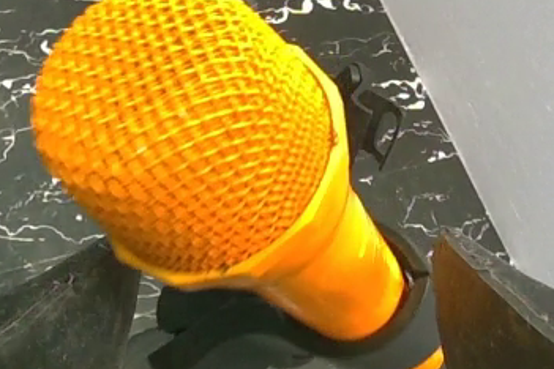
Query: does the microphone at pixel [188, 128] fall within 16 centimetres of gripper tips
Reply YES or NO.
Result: YES
